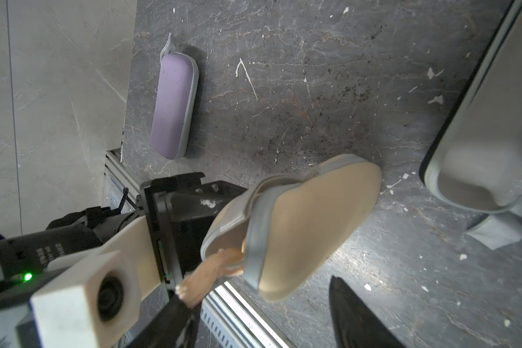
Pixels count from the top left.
### Tell me how the hand must move, in its own frame, to be at the open grey-lined sleeve at 494,120. Measure in centimeters. Digits only. Count left and down and forward as positive.
(-19.6, -5.1, +11.1)

